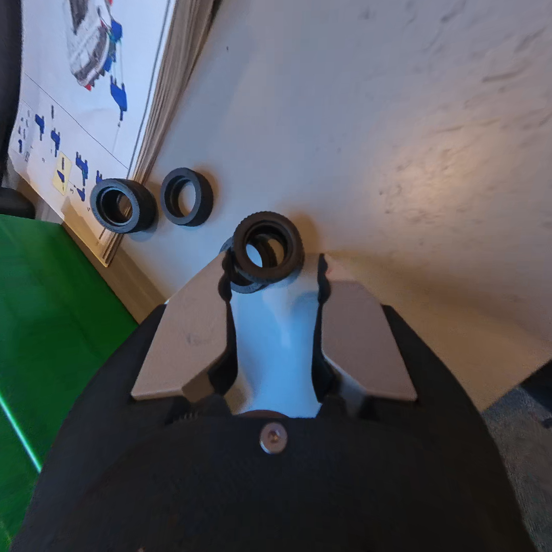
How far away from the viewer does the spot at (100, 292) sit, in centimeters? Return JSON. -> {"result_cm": 22.6}
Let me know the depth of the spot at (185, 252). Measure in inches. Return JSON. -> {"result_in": 7.9}
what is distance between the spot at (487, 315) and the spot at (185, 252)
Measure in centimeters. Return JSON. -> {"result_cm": 21.2}
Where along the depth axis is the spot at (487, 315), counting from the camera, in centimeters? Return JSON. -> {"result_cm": 12.7}
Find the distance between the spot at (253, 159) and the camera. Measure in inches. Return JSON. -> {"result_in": 6.6}
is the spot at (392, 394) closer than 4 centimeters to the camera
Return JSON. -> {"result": false}
